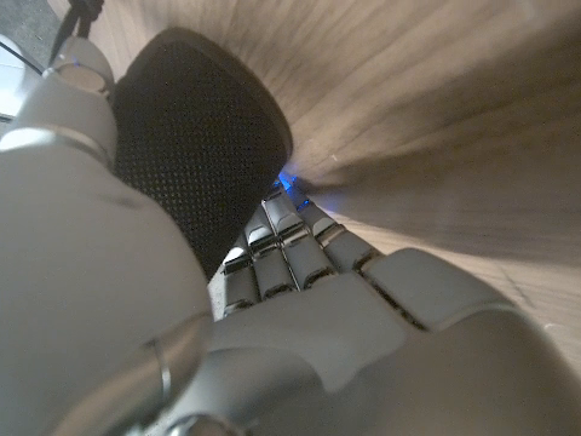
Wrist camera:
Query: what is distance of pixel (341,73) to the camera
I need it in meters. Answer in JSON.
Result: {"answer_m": 0.064}
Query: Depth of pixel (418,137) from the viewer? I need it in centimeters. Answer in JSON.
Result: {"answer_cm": 6.5}
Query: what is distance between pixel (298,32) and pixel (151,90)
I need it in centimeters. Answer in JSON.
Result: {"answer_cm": 5.6}
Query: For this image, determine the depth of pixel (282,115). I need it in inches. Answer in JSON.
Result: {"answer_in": 3.7}
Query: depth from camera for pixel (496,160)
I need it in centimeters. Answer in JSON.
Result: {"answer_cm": 5.8}
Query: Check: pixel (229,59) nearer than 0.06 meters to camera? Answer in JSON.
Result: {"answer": false}
